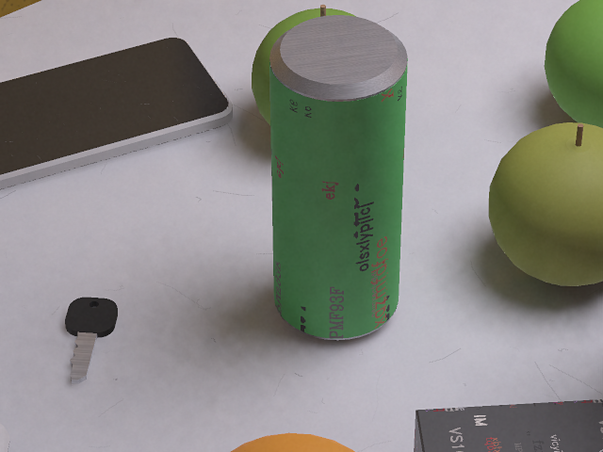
How far into the scene is the key located at (89, 330), counting from the camera? Answer: The key located at (89, 330) sits about 83.0cm away.
Between the can located at (337, 174) and the spot at (122, 194), which is at greater depth? Answer: I'd go with the spot at (122, 194).
Assess if the spot at (313, 63) is at a larger distance from the camera than the spot at (547, 74). Answer: nope
